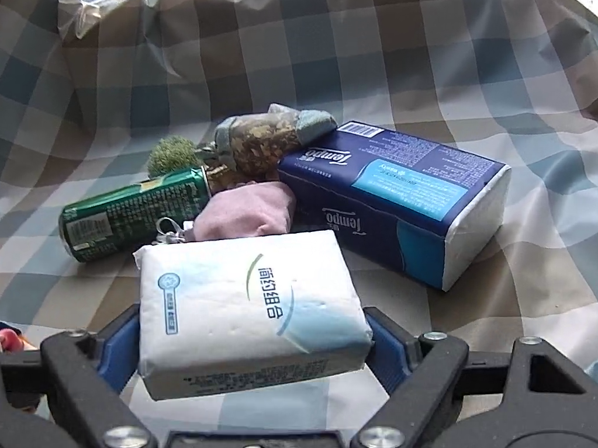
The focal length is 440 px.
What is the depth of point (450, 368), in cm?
7.7
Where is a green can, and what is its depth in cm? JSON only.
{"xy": [114, 221], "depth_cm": 37.2}
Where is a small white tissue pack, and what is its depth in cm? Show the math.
Position in the image: (260, 311)
Opposite edges: (140, 323), (360, 305)
Apparent size = √((360 - 140)² + (323 - 305)²) = 221 px
True size ≈ 6.2 cm
Depth = focal length · true size / apparent size = 440 · 6.2 / 221 = 12.3 cm
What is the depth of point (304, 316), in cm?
11.8
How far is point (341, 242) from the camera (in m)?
0.341
